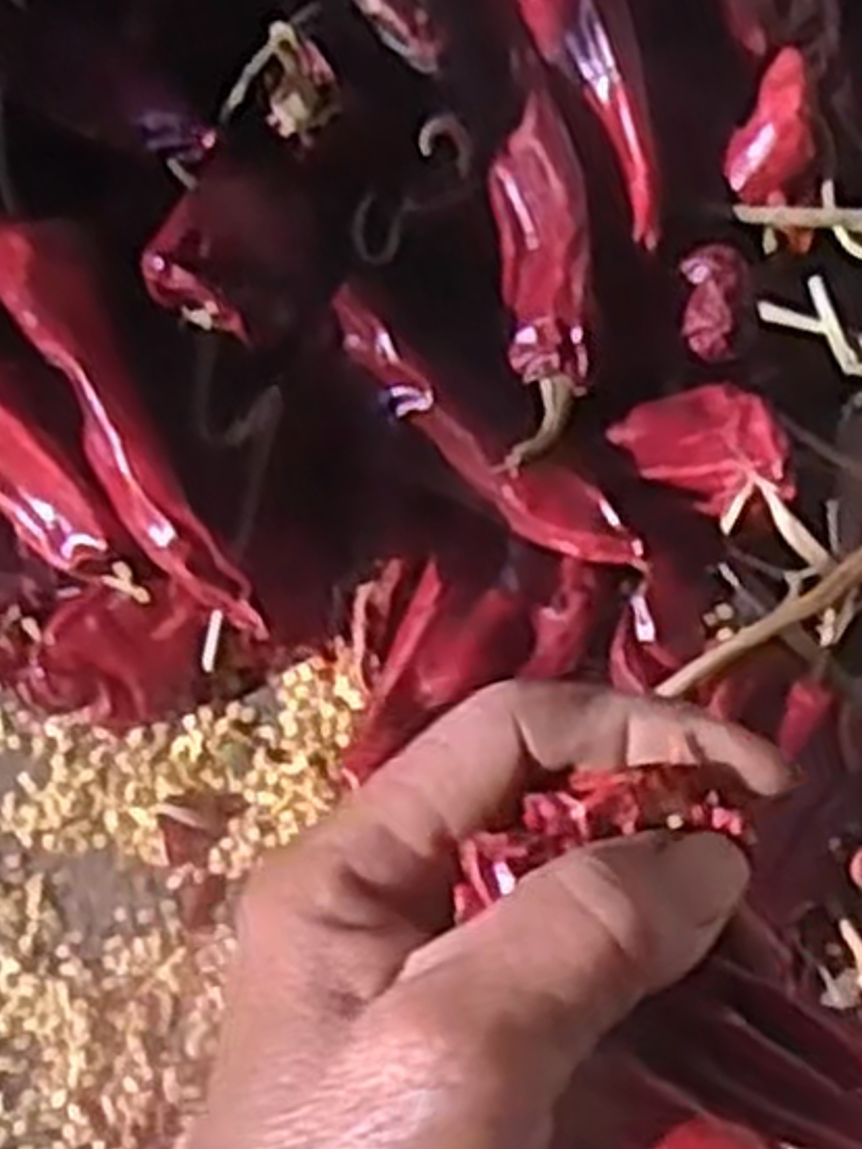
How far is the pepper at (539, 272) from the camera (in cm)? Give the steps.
Opposite edges: (530, 86), (556, 444)
True size: about 8.1 cm
Size in pixels = sqrt((556 - 530)^2 + (444 - 86)^2) = 359 px
Focal length: about 1630 px
Distance = focal length * true size / size in pixels = 1630 * 8.1 / 359 = 36.8 cm
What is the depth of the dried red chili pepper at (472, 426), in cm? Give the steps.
Opposite edges: (333, 301), (641, 570)
True size: about 9.1 cm
Size in pixels = sqrt((641 - 333)^2 + (570 - 301)^2) = 409 px
Distance = focal length * true size / size in pixels = 1630 * 9.1 / 409 = 36.3 cm
